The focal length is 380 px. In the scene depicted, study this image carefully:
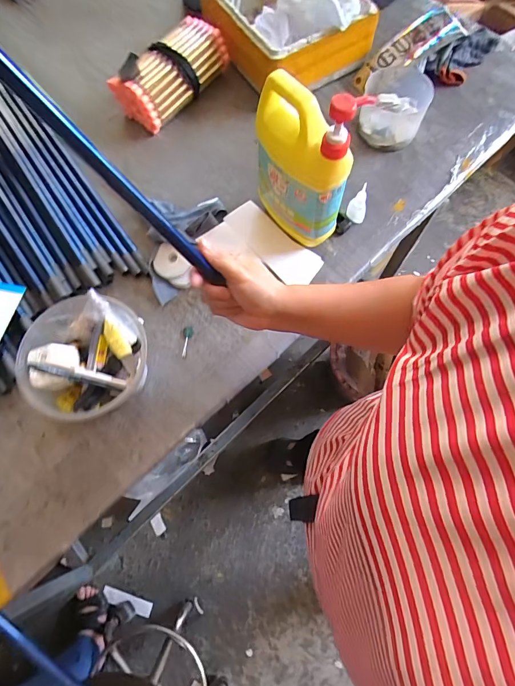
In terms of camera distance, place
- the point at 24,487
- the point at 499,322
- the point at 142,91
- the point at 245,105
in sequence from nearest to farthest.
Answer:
the point at 499,322 < the point at 24,487 < the point at 142,91 < the point at 245,105

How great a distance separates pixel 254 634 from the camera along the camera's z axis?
115.3 cm

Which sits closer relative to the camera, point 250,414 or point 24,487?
point 24,487

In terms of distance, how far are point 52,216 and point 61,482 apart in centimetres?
42.8

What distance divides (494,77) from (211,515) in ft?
4.44

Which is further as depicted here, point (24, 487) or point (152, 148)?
point (152, 148)

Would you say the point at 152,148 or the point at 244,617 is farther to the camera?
the point at 244,617

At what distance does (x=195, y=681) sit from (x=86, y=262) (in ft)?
4.02

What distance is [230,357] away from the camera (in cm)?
58.7

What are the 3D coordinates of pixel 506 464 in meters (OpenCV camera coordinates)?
(0.125, 0.061, 0.193)

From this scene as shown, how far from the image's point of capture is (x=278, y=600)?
1.19 meters

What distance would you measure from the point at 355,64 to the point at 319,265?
1.538ft

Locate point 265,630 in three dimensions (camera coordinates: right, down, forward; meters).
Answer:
(0.023, 0.867, 1.156)

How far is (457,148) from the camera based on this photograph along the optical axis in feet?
2.35

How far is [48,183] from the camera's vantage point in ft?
2.21

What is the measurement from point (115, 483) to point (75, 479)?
0.198 ft

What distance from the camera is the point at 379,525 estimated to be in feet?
0.83

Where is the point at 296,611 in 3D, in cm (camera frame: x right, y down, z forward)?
(11.7, 81.5, 116.4)

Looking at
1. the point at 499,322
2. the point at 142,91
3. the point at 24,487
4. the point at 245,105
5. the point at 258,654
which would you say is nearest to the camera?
the point at 499,322

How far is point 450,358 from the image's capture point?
242mm

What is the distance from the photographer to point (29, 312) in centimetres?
60.2

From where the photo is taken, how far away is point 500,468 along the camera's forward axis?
19.4 centimetres

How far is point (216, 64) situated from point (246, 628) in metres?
1.47
